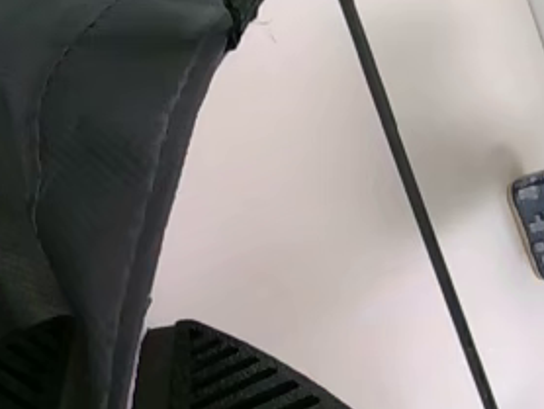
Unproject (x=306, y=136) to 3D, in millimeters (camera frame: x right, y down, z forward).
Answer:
(21, -45, 521)

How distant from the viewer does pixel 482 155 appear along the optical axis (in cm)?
67.8

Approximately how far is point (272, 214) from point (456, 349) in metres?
0.198

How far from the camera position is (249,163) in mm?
477

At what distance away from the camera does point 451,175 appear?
0.637 m

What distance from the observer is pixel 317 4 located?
0.568 m

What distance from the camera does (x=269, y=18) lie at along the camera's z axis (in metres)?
0.526

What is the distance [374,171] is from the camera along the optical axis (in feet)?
1.852

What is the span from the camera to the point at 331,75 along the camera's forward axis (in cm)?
55.7

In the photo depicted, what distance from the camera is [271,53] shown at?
518 mm

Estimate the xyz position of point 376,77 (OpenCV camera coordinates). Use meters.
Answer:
(0.076, -0.094, 0.598)

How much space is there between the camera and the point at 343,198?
0.532 metres

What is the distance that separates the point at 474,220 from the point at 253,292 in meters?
0.261

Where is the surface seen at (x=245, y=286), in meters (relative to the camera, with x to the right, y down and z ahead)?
(-0.016, 0.049, 0.449)
